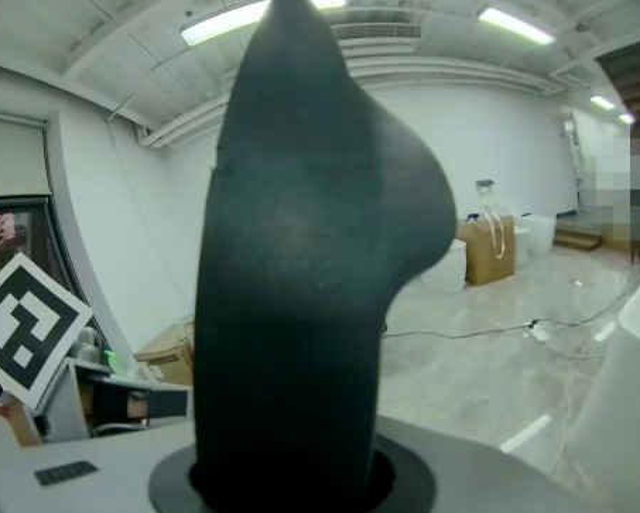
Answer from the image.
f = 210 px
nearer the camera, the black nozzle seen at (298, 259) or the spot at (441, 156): black nozzle seen at (298, 259)
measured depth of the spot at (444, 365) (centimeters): 108.9
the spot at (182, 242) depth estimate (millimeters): 2143
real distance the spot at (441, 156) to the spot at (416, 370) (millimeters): 2580
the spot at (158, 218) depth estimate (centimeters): 185.5
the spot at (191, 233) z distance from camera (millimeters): 2332
